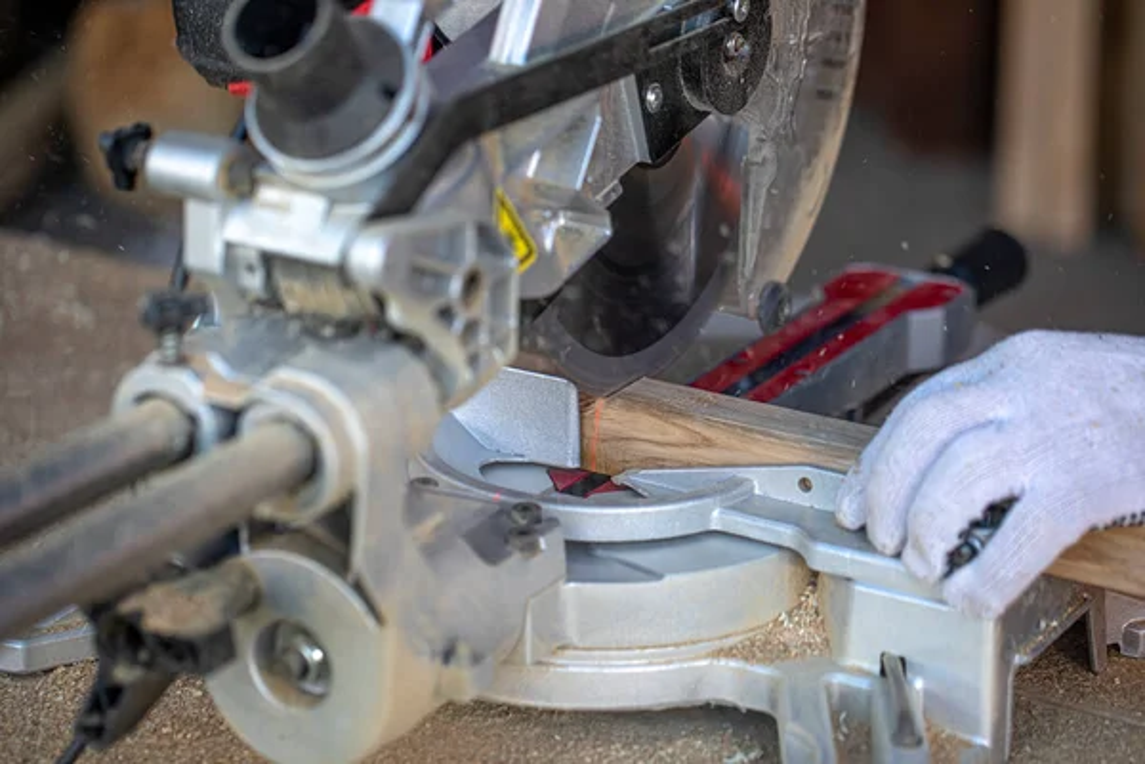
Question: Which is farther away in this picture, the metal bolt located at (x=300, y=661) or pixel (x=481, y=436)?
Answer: That's pixel (x=481, y=436).

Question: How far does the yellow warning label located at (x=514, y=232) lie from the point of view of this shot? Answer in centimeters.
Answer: 114.4 cm.

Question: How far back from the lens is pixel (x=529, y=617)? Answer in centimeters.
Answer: Roughly 116.3 cm from the viewpoint.

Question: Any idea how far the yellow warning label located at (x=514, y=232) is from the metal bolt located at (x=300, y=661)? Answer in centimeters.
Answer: approx 24.5 cm

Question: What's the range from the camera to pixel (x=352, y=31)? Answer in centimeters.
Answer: The camera is 101.6 cm from pixel (x=352, y=31).

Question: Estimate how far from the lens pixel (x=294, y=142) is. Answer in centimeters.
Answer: It's 104.1 cm away.

